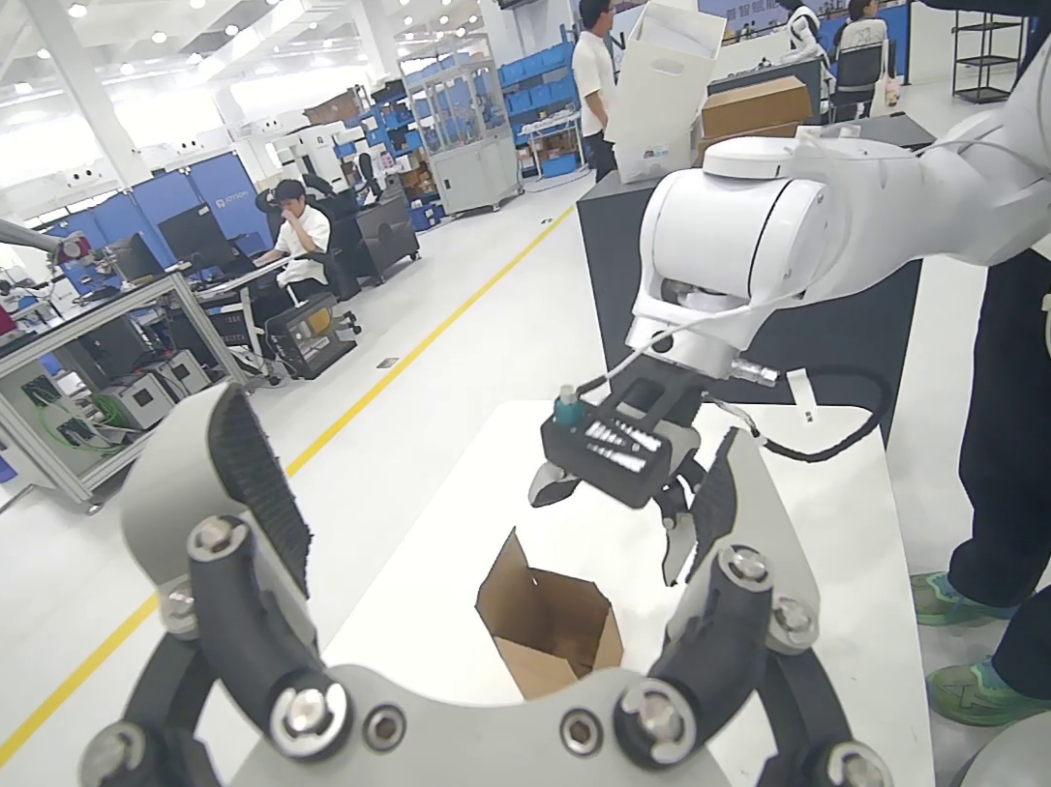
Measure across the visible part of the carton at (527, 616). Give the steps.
Actual span ~ 10.4 cm
Endpoints: (490, 636), (594, 583)
Apparent span = sqrt((594 - 490)**2 + (636 - 583)**2) = 117 px
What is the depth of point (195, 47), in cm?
592.1
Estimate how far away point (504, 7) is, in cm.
569.2
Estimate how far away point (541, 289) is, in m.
3.224
